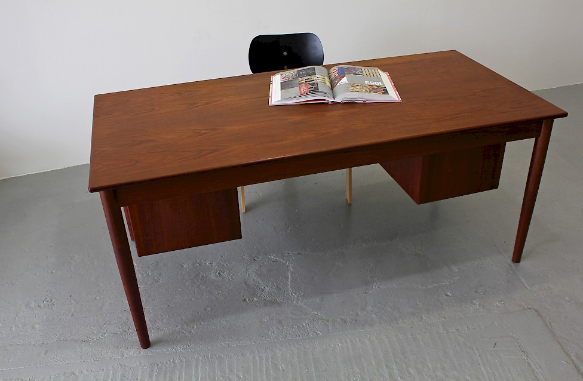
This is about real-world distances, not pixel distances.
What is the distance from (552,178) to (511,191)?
26cm

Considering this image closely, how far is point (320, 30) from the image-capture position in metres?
3.33

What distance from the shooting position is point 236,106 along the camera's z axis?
2.05 metres

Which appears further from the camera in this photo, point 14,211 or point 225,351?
point 14,211

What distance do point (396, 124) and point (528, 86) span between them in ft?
8.20

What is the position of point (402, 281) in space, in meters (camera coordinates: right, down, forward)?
(0.44, 0.36, 2.17)

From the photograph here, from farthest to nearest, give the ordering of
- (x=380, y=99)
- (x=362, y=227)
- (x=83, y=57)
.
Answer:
(x=83, y=57) → (x=362, y=227) → (x=380, y=99)

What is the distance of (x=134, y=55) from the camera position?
3.11m

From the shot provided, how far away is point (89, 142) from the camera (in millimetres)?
3230

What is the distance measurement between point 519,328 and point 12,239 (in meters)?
2.25

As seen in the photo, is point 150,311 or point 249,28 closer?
point 150,311

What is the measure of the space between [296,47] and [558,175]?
1498 millimetres

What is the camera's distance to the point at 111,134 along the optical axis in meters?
1.89

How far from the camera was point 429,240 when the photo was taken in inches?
94.1

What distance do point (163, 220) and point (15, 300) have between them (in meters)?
0.82

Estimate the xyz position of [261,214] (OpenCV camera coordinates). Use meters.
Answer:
(-0.15, 0.12, 2.66)

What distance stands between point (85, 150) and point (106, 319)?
1.51 meters

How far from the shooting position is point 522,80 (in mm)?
3846

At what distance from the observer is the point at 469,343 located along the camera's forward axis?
6.14ft

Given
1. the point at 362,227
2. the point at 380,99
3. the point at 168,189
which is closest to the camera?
the point at 168,189

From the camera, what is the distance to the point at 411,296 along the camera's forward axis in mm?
2090

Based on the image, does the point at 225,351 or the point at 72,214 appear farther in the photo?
the point at 72,214

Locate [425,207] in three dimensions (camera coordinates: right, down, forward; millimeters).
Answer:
(650, 83, 2627)
